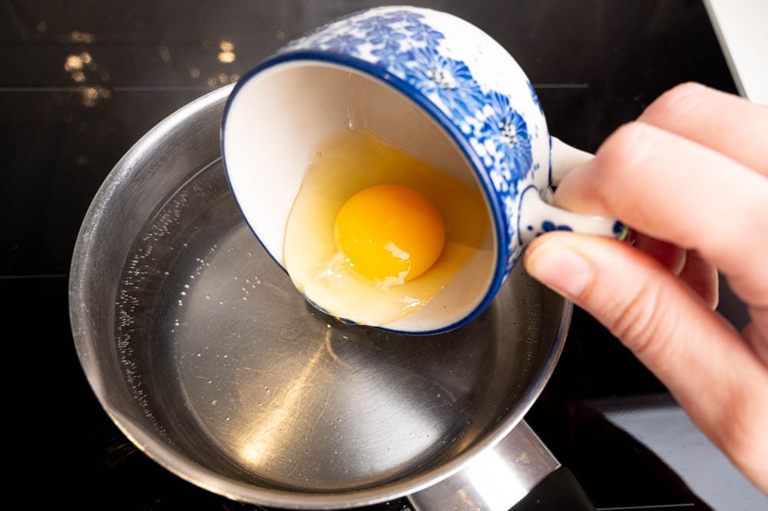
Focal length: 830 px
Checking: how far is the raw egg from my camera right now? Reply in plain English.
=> About 25.2 centimetres from the camera.
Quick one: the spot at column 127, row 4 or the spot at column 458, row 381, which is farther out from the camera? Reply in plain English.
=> The more distant is the spot at column 127, row 4.
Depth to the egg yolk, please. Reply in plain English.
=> Its depth is about 25.2 centimetres.
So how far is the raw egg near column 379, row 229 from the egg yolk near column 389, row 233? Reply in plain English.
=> Straight line: 0.4 centimetres.
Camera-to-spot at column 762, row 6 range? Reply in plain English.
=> Estimated at 35.0 centimetres.
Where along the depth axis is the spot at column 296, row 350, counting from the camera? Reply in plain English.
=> Looks like 28.1 centimetres.
